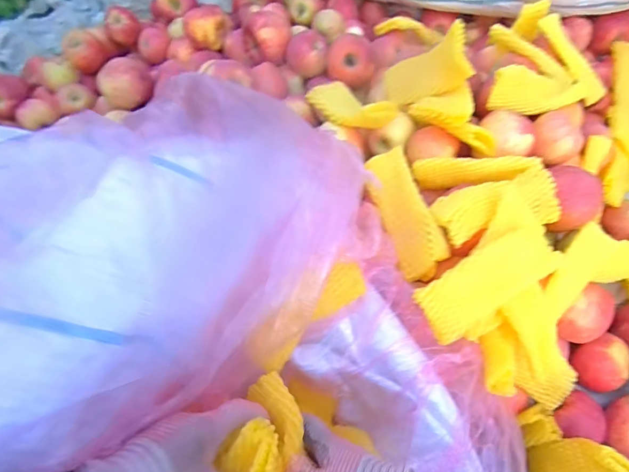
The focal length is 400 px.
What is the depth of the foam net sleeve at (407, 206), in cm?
47.0
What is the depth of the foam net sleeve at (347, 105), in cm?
57.3
